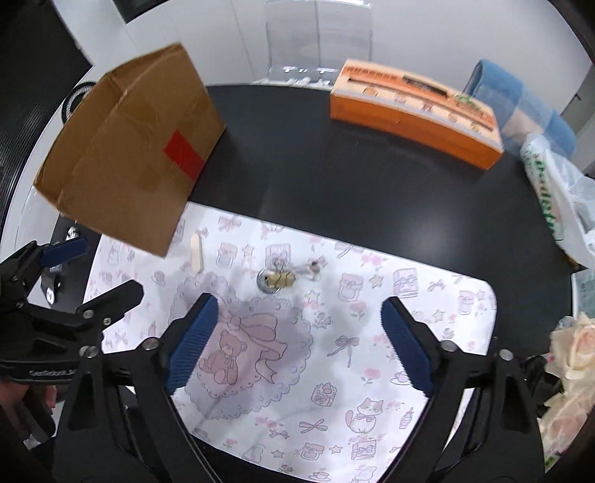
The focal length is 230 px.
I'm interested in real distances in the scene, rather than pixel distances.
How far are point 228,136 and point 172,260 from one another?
0.852 ft

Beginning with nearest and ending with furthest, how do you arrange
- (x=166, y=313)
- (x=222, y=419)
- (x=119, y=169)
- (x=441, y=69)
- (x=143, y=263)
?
(x=119, y=169) < (x=222, y=419) < (x=166, y=313) < (x=143, y=263) < (x=441, y=69)

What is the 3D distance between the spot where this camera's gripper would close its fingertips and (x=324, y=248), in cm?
20.0

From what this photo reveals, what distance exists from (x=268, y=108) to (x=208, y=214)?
257mm

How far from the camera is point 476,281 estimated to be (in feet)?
0.917

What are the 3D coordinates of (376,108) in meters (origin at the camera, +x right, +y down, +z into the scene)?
(0.134, -0.217, 0.333)

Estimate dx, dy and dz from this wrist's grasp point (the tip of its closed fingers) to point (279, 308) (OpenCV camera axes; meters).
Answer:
(-0.027, 0.064, 0.177)

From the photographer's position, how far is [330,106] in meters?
0.372

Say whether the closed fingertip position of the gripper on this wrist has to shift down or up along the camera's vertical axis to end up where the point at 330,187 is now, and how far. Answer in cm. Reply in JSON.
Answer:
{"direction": "up", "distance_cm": 11.2}

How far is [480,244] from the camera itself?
0.296m

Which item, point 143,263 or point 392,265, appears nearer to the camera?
point 392,265

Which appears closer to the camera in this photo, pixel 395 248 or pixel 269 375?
pixel 269 375

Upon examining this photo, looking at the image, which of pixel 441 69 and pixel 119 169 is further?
pixel 441 69

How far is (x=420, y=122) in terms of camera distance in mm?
319

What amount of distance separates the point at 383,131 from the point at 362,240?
0.222 meters

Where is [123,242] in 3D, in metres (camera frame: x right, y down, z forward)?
(-0.247, 0.009, 0.255)

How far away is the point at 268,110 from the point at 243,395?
519 mm

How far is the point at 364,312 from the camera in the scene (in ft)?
0.956

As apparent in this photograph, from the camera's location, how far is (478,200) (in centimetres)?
31.8

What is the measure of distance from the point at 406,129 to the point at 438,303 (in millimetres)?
300

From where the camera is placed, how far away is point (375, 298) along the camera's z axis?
0.969 ft

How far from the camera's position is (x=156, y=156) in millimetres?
271

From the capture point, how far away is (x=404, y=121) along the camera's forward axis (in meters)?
0.335

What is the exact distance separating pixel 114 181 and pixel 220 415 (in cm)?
36.8

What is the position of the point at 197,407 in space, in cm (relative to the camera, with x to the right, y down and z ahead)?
(-16.4, 27.8, 26.6)

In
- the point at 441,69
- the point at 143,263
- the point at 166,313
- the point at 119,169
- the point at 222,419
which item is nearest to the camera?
the point at 119,169

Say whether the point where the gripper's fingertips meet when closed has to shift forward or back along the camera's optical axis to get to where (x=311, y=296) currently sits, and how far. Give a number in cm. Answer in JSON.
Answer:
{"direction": "forward", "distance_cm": 17.7}
